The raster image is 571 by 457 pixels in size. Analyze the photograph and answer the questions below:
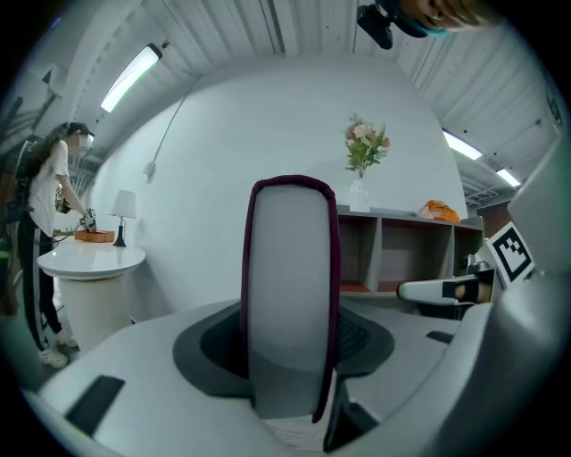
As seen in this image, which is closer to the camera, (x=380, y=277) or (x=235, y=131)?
(x=380, y=277)

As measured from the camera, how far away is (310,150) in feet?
1.727

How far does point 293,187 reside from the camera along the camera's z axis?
0.294ft

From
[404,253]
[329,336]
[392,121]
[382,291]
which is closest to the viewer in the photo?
[329,336]

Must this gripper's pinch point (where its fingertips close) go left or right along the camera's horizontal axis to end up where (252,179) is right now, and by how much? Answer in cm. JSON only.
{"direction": "left", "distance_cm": 15.0}

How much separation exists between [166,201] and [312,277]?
0.947 m

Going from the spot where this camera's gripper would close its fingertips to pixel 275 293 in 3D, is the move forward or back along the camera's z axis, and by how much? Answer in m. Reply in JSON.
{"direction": "back", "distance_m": 0.038}

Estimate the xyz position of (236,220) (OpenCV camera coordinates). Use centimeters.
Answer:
(-20.6, -4.0, 54.8)

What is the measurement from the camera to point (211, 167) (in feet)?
1.990

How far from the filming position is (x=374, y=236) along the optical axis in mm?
342

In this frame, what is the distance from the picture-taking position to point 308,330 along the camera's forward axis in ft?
0.225

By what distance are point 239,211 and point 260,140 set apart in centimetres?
36.0

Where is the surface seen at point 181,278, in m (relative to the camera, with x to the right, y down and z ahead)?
(-0.535, 0.251, 0.570)

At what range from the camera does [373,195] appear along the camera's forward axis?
0.462 m

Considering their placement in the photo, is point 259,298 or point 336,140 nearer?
point 259,298

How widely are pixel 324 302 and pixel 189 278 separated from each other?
2.376 feet

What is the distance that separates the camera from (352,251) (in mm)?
452

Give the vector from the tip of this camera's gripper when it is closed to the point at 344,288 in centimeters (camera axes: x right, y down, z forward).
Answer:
(16.3, 11.9, 24.3)

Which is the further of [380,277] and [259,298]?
[380,277]

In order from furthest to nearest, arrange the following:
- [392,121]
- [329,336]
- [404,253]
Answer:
[392,121] > [404,253] > [329,336]

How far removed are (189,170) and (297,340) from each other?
892 mm

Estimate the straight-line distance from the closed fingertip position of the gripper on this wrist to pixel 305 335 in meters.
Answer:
0.043

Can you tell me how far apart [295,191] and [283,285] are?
0.197 feet

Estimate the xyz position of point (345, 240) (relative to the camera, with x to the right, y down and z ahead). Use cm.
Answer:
(21.6, 4.0, 45.9)

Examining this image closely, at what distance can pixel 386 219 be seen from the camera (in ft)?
1.094

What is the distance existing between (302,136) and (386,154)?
1.280 ft

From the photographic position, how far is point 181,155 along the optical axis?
2.195ft
